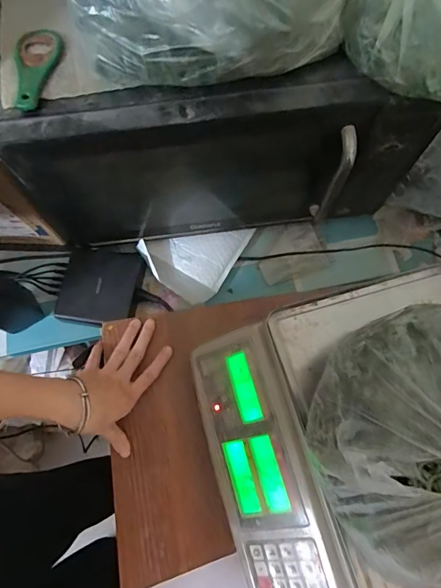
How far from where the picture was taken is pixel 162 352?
0.470 meters

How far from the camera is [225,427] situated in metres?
0.388

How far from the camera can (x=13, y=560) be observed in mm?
573

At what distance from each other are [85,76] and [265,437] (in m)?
0.383

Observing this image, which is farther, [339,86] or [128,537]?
[128,537]

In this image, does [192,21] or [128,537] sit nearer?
[192,21]

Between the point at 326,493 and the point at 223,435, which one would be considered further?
the point at 223,435

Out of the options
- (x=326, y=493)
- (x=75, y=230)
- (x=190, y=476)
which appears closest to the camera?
(x=326, y=493)

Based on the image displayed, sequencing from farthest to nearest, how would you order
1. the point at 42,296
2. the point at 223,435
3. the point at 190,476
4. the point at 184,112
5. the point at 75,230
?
the point at 42,296 → the point at 75,230 → the point at 190,476 → the point at 223,435 → the point at 184,112

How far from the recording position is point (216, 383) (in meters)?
0.400

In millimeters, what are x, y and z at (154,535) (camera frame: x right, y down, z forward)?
(-73, 265, 418)

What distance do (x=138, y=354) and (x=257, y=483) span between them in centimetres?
19.8

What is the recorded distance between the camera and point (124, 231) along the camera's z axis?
549mm

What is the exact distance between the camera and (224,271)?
572 millimetres

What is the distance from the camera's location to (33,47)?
1.222ft

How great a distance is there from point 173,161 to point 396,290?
0.855ft

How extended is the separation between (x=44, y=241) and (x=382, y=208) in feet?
1.693

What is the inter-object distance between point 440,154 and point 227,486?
47.6 centimetres

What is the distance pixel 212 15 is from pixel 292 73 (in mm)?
101

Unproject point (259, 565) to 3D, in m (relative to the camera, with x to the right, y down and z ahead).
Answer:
(0.036, 0.253, 0.356)

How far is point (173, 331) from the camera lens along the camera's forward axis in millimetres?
485

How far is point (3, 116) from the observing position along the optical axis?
14.07 inches

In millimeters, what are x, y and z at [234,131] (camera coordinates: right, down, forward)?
(13, -157, 369)
